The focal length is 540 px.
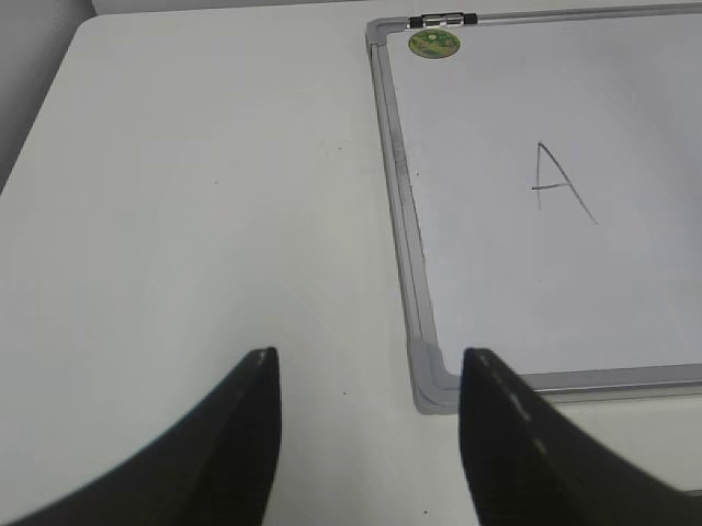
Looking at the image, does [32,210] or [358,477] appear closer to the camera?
[358,477]

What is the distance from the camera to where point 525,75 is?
0.553 meters

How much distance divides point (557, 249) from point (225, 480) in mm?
384

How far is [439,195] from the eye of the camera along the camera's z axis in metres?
0.457

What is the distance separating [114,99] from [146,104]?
0.036 metres

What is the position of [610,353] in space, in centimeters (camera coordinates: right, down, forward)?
(17.4, 7.3, 36.6)

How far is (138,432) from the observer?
347 millimetres

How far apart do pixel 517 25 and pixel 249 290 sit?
1.415 ft

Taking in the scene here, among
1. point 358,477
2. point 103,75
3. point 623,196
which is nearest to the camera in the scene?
point 358,477

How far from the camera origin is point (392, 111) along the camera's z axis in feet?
1.718

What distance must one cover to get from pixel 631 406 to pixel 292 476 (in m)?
0.219

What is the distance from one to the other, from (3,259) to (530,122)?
0.468 m

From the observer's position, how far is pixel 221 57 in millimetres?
595

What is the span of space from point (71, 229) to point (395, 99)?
31.6 centimetres

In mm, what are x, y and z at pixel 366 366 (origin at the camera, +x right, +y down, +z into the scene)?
(11, 83, 370)

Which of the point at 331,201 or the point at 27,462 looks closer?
the point at 27,462

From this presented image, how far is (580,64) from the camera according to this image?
0.560 m

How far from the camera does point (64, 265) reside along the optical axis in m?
0.428

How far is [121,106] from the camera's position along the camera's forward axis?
1.792 ft

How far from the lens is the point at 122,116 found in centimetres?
53.7

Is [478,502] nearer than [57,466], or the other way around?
[478,502]

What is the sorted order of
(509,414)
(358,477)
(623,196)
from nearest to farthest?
(509,414) → (358,477) → (623,196)

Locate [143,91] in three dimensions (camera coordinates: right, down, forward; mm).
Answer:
(-215, -159, 562)
